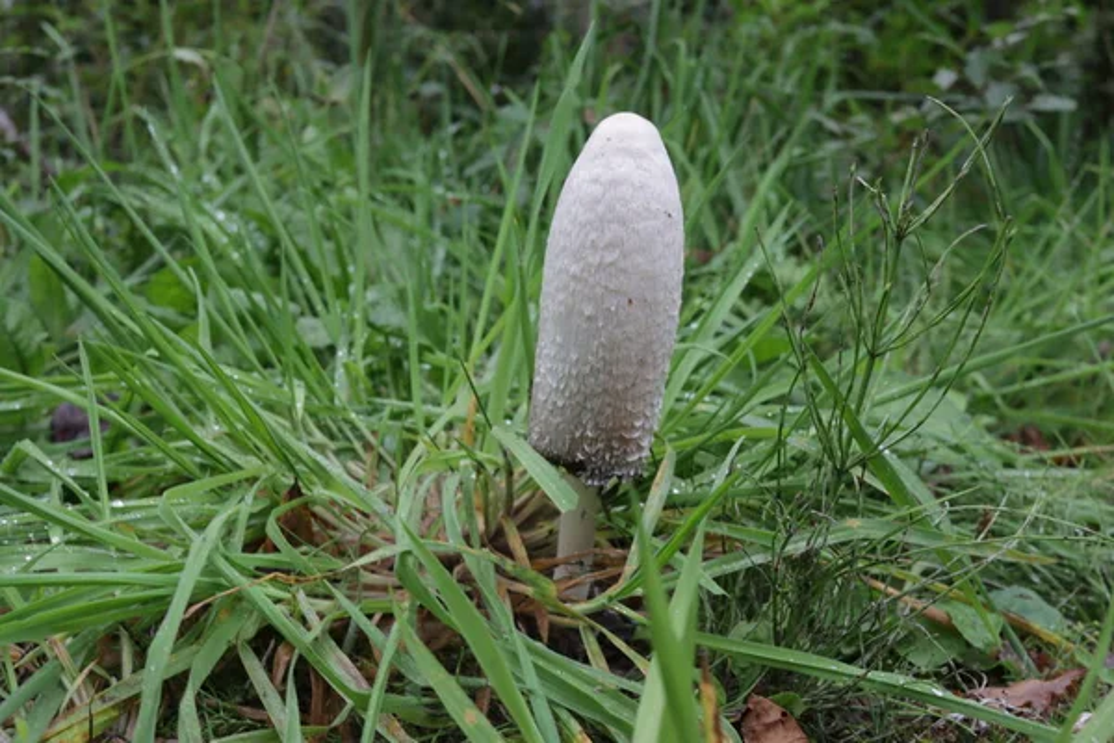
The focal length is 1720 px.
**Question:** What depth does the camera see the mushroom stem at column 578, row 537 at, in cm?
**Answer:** 58.7 cm

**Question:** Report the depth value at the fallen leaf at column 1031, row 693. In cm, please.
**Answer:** 57.9 cm

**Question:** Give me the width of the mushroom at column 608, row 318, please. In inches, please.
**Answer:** 1.6 in

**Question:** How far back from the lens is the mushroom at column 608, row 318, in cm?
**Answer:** 52.2 cm

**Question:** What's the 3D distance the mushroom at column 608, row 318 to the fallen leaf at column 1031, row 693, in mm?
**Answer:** 199 mm

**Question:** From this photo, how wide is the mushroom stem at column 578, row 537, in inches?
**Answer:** 0.5 in

